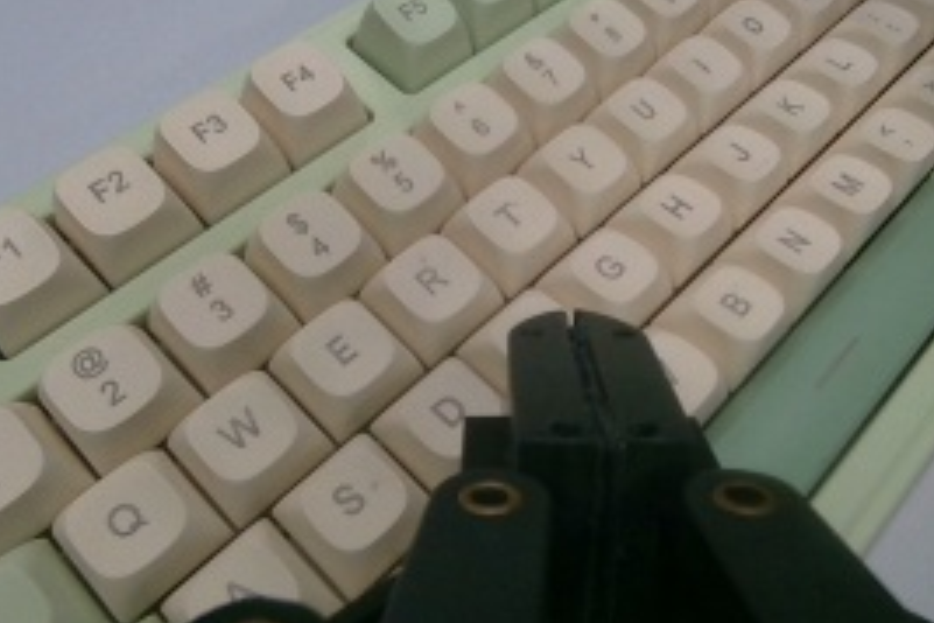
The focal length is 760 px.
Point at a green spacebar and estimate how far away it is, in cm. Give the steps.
Pixel: (781, 432)
Opposite edges: (826, 292), (907, 364)
Apparent span = sqrt((907 - 826)^2 + (364 - 292)^2) = 108 px
Physical span ≈ 1.8 cm
Distance from the camera = focal length * physical span / apparent span = 760 * 1.8 / 108 = 12.7 cm
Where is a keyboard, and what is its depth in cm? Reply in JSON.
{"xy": [743, 131], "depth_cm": 14.7}
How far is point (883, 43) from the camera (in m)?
0.163
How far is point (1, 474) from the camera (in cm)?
10.2
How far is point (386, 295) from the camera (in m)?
0.123
